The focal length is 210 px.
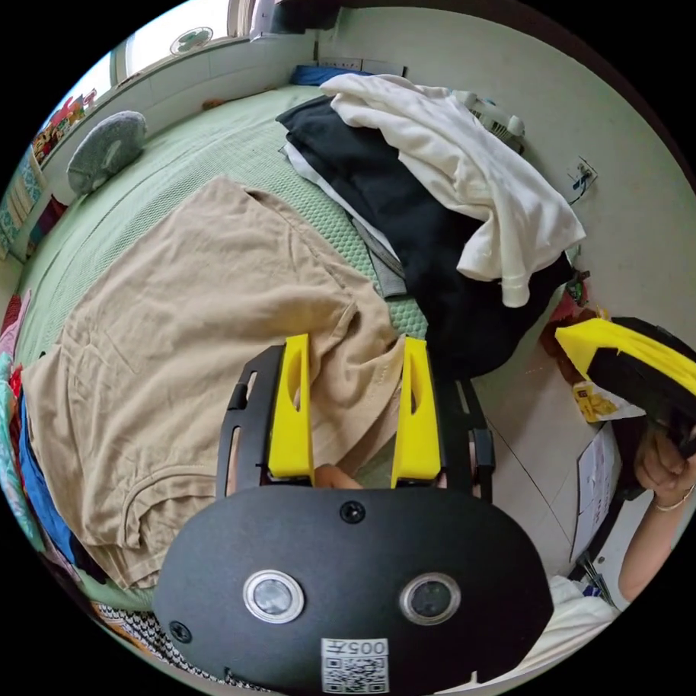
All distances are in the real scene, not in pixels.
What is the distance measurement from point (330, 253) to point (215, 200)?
0.186 metres

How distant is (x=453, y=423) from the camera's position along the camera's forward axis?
75 millimetres

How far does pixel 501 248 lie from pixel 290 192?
0.233 meters

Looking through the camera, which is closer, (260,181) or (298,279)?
(298,279)

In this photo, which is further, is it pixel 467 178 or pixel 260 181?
pixel 260 181

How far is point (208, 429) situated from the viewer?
13.8 cm

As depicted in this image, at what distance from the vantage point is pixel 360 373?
15.2 centimetres

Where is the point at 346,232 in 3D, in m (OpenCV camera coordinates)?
(-0.003, -0.117, 0.198)

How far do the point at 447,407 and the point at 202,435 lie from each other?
17.1 centimetres

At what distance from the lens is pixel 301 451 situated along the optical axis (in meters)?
0.066

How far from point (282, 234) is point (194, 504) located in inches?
10.25

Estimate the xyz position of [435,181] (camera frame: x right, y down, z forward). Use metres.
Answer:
(0.059, -0.115, 0.113)

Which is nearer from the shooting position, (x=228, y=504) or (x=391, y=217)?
(x=228, y=504)

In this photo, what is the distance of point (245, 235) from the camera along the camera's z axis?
191mm

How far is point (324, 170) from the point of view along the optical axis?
0.583 ft

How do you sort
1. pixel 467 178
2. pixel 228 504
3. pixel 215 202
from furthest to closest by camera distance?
1. pixel 215 202
2. pixel 467 178
3. pixel 228 504

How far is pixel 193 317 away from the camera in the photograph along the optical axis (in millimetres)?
160

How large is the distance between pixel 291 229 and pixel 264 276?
6.0 centimetres

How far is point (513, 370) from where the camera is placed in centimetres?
21.8

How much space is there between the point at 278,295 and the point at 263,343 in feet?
0.130

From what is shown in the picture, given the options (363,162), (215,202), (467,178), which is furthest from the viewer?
(215,202)

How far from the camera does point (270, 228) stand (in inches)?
7.68

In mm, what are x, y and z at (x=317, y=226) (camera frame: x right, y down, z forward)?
(-33, -125, 199)
